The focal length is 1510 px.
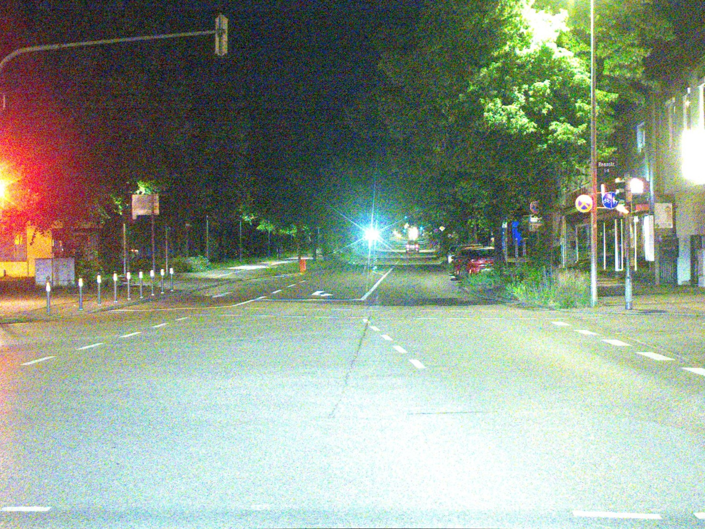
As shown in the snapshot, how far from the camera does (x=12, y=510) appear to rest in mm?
8746

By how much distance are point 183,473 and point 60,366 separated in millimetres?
8973

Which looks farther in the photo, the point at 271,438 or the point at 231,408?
the point at 231,408

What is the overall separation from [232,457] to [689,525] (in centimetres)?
362

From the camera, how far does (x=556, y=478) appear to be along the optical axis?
1000cm

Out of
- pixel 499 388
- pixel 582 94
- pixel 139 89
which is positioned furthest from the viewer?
pixel 139 89

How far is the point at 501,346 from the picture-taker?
23.4 m

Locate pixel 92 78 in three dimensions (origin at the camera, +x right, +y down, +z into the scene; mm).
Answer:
(-9851, -6980, 57233)

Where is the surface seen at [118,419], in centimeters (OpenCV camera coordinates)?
(-201, 133, 1300)

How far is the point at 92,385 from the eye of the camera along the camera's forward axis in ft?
53.1

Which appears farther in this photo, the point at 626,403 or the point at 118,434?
the point at 626,403

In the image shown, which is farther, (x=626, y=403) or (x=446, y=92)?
(x=446, y=92)

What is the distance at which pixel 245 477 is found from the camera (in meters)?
9.82

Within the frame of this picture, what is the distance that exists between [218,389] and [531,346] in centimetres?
875

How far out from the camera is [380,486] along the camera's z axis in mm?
9395

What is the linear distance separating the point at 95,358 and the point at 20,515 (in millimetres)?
11625

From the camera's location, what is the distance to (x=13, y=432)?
477 inches

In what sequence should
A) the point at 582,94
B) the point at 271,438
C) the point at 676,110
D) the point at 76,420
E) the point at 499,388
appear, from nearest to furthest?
the point at 271,438
the point at 76,420
the point at 499,388
the point at 582,94
the point at 676,110

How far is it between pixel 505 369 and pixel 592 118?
900 inches

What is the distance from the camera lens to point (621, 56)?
4087 centimetres

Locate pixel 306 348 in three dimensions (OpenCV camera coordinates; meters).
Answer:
(-0.68, 1.24, 22.50)

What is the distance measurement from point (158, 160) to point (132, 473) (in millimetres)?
50881

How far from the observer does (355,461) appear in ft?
34.8
